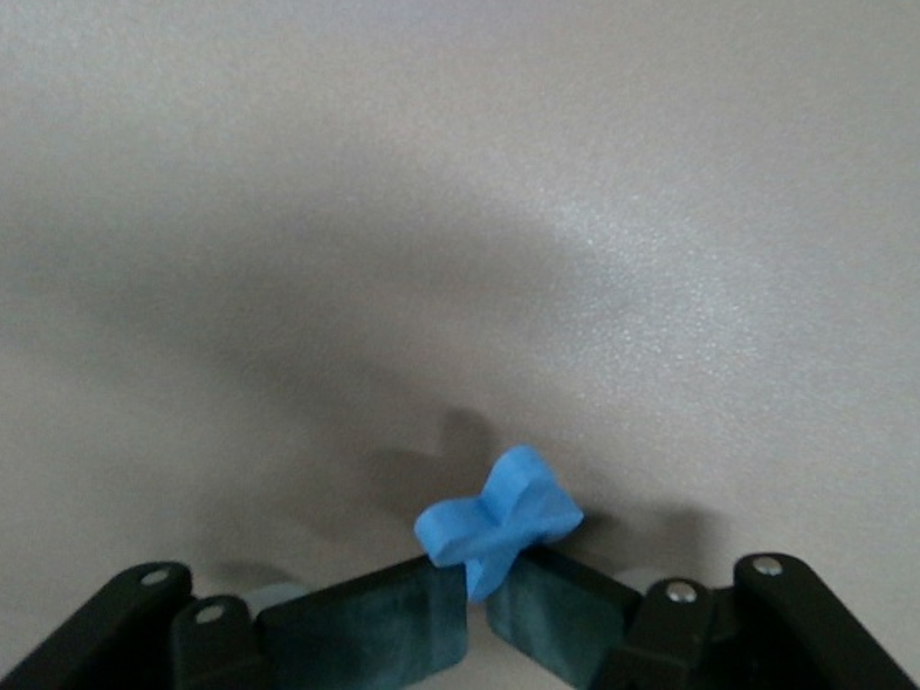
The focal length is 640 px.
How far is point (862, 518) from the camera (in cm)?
14.1
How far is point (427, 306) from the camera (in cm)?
13.1
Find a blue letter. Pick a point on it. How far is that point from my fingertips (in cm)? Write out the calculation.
Where the fingertips would meet: at (486, 528), depth ≈ 16.4 cm
Blue letter: at (497, 520), depth ≈ 12.0 cm
Ahead = object depth - fingertip depth = 12.0 - 16.4 = -4.4 cm
Right of the fingertips ≈ 0.5 cm
Down from the fingertips ≈ -1.8 cm
Distance = √(ahead² + right² + down²) = √((-4.4)² + 0.5² + (-1.8)²) = 4.8 cm
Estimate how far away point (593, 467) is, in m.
0.135
